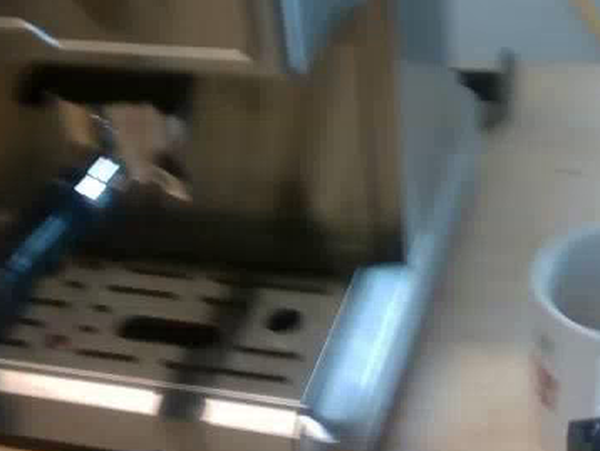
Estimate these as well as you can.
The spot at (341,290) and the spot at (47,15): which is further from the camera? spot at (341,290)
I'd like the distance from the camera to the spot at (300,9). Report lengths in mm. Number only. 352
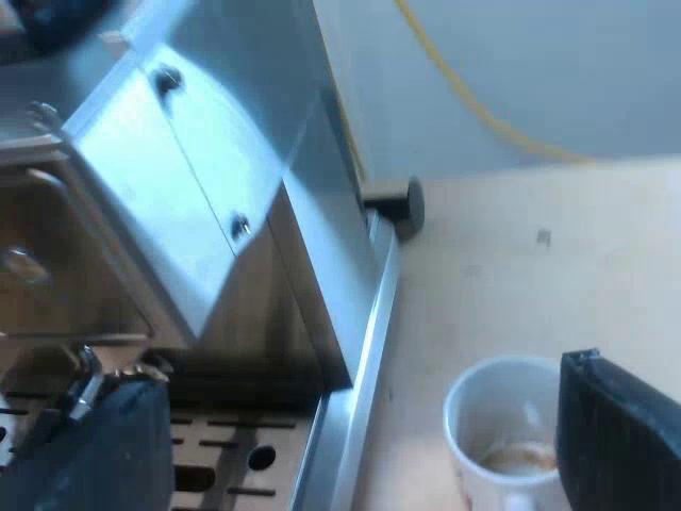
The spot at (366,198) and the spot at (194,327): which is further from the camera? spot at (366,198)
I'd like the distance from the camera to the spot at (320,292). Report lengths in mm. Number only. 405
